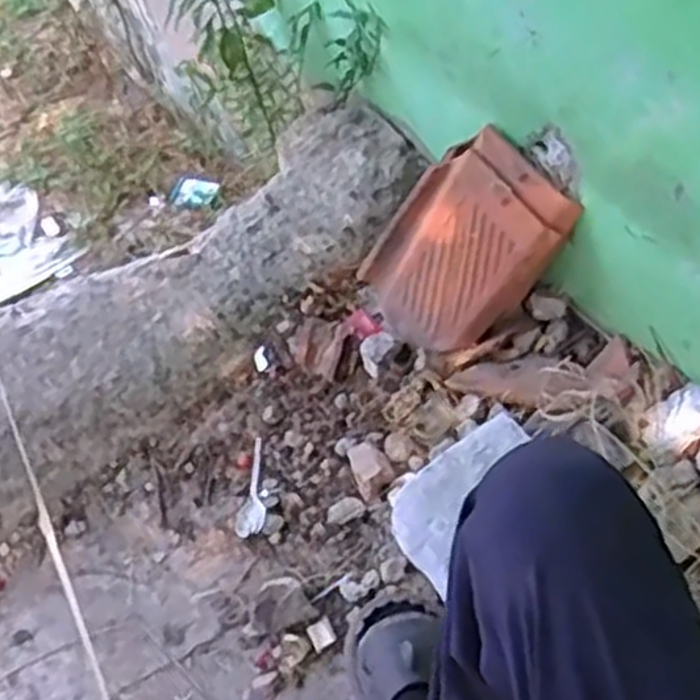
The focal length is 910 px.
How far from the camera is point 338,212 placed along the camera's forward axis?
1.430 metres

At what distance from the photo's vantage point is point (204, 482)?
1270 millimetres

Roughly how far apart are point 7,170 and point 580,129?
1901mm

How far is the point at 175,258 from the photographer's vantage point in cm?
145.1

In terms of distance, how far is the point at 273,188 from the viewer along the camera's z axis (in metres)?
1.478

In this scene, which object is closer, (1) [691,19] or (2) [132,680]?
(1) [691,19]

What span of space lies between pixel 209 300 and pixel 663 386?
66.6 cm

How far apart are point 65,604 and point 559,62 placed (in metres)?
0.893

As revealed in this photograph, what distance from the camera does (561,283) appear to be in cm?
127.8

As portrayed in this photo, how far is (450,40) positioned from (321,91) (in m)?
0.383

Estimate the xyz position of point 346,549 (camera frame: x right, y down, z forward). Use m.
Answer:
(0.000, 0.249, 1.160)

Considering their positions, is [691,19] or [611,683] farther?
[691,19]

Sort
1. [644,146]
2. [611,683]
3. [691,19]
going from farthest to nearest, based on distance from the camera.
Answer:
[644,146] → [691,19] → [611,683]

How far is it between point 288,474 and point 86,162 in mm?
1319

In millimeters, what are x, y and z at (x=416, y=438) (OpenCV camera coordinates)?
(91, 118, 1217)

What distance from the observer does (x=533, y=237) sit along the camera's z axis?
1178 millimetres

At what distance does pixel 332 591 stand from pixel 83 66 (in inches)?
83.18

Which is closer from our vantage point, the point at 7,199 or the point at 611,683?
the point at 611,683

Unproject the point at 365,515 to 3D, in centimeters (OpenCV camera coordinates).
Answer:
(2.3, 21.1, 118.4)

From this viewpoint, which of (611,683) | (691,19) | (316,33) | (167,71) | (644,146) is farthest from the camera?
(167,71)

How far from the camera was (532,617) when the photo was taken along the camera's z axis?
1.815 feet

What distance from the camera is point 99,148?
239.2 cm

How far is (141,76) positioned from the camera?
2682 mm
